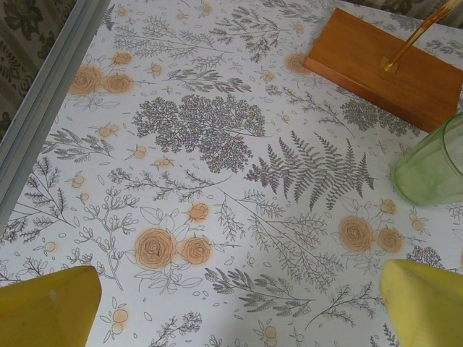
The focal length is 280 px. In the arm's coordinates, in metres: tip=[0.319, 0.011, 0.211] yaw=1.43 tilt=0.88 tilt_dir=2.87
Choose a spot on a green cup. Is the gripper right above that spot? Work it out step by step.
Green cup: pixel (428, 175)
Where the gripper would land: (207, 292)
Offset right in the image ≈ 0.217 m
Offset up in the image ≈ 0.107 m
Image right, in the arm's axes = (cos(yaw), sin(yaw)) = (cos(1.43), sin(1.43)) = (0.140, 0.990)
Image up, in the arm's axes = (-sin(yaw), cos(yaw)) = (-0.990, 0.140)
Move = offset right * image right + offset up * image up = 0.217 * (0.140, 0.990) + 0.107 * (-0.990, 0.140) = (-0.076, 0.230) m
Target = tip + move = (0.319, 0.011) + (-0.076, 0.230) = (0.243, 0.241) m
Length of the move = sqrt((-0.076)^2 + 0.230^2) = 0.242 m
Lined up (within 0.02 m)? 0.242 >= 0.02, so no
